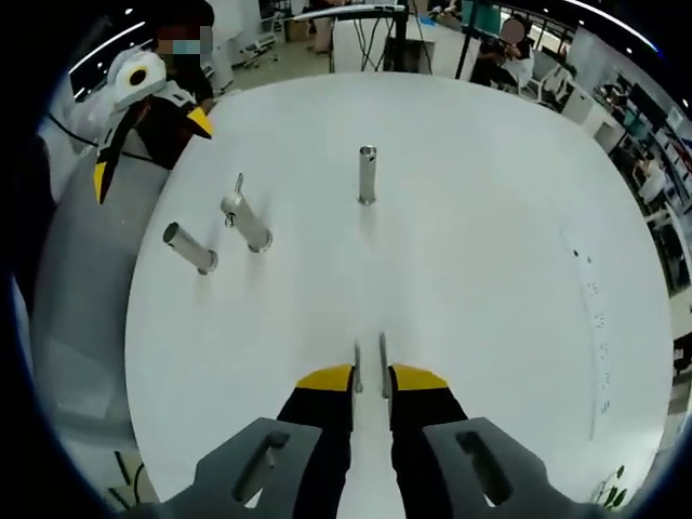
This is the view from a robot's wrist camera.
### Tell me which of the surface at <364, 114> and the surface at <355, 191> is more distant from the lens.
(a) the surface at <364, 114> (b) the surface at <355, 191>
(a)

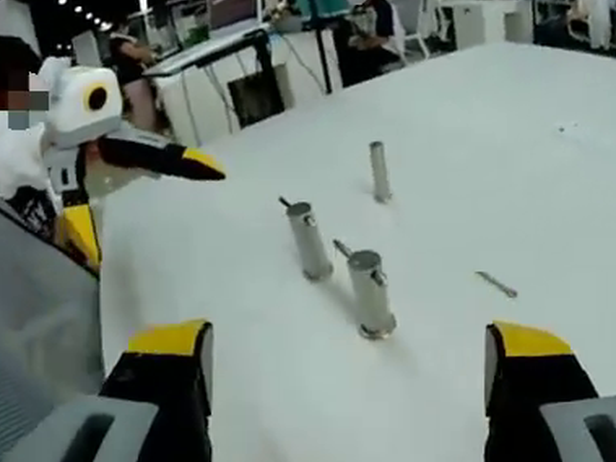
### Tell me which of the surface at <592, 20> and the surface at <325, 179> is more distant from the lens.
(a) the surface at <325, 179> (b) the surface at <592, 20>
(b)

